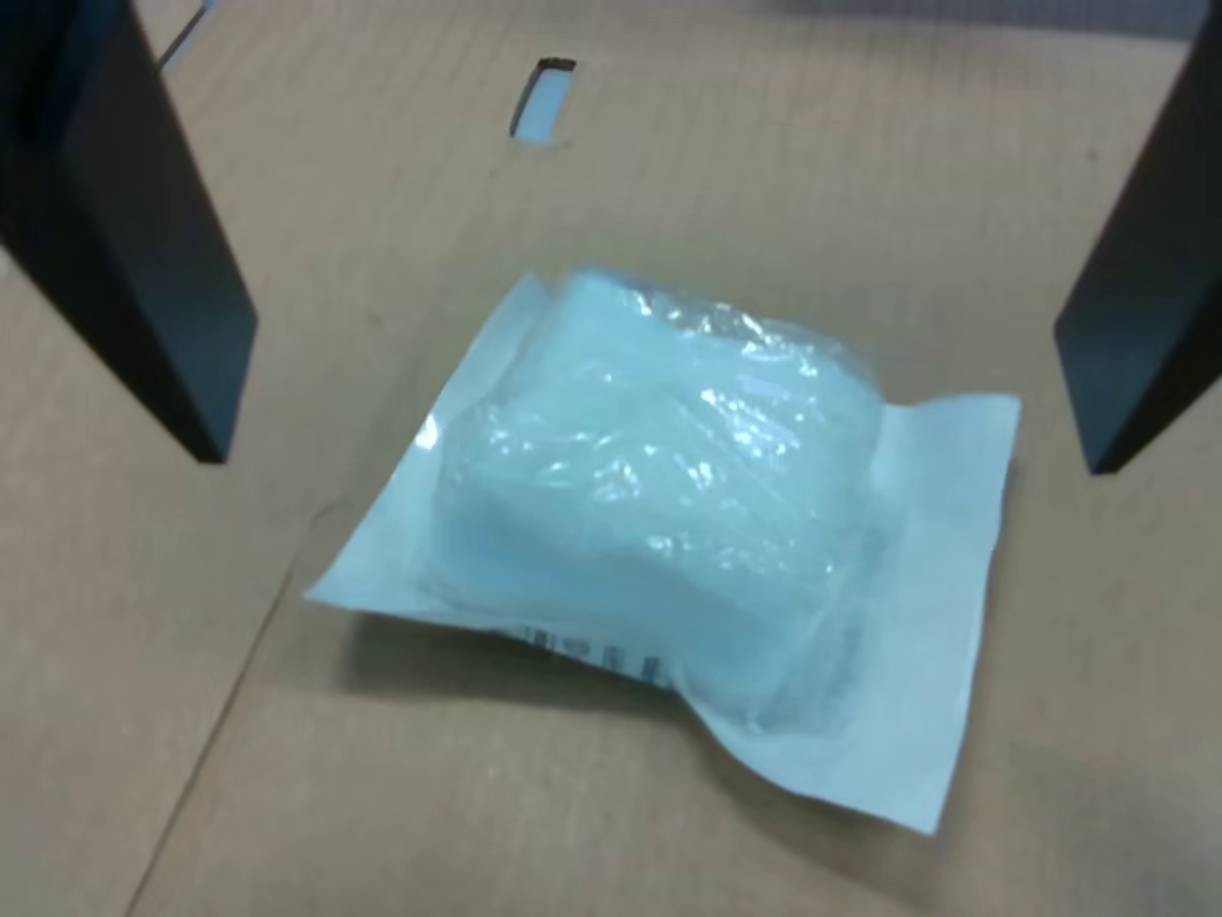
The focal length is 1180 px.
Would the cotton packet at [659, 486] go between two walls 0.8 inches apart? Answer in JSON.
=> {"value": false}
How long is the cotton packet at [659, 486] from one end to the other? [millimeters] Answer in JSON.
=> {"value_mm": 84}
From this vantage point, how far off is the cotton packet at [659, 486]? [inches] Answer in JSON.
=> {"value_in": 5.7}
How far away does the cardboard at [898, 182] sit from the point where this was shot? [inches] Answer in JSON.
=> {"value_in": 8.8}
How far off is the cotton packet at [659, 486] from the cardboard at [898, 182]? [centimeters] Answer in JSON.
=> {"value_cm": 10.8}
